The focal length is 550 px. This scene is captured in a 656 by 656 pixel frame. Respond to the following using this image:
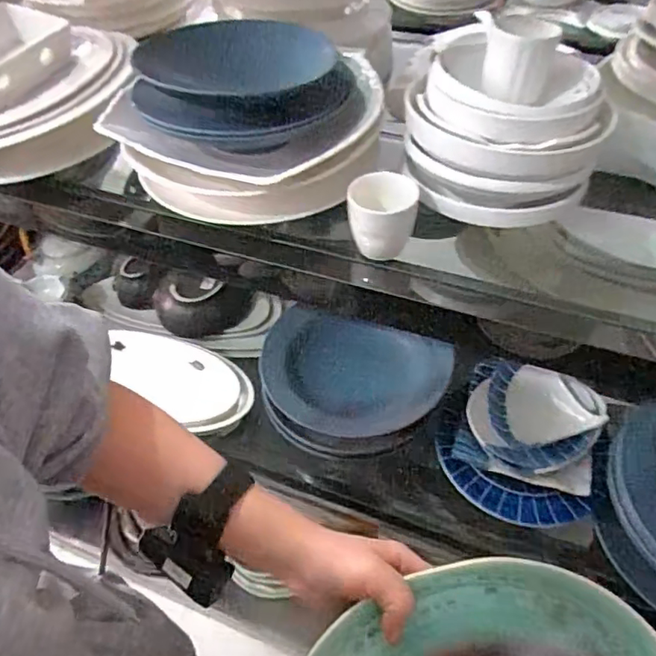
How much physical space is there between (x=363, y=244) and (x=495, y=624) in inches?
13.61

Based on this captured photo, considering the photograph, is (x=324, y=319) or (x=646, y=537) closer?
(x=646, y=537)

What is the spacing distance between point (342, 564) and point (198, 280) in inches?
25.58

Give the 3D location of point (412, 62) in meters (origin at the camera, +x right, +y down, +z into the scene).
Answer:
(0.121, -0.382, 0.797)

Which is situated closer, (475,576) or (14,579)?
(14,579)

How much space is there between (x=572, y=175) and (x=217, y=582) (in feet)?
1.554

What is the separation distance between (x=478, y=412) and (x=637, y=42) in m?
0.497

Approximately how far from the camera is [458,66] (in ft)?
1.836

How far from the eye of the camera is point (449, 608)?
1.192 feet

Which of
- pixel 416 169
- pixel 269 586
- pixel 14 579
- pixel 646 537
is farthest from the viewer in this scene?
pixel 269 586

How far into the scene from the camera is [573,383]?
72.2 centimetres

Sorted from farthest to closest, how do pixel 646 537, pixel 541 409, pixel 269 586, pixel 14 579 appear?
pixel 269 586
pixel 541 409
pixel 646 537
pixel 14 579

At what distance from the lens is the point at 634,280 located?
923 millimetres

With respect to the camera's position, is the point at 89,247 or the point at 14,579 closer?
the point at 14,579

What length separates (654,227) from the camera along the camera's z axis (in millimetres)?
846

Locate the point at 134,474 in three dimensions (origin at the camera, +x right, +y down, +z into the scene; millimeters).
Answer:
(-135, 102, 386)

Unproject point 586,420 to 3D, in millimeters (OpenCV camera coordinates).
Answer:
(321, 115, 688)

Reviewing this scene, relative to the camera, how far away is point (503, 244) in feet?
3.224

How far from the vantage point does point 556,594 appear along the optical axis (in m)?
0.363

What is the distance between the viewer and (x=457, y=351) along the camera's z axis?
793 millimetres

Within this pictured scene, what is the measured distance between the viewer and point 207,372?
2.877 feet

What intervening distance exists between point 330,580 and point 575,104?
45.2cm

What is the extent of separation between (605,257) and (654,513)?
440 mm
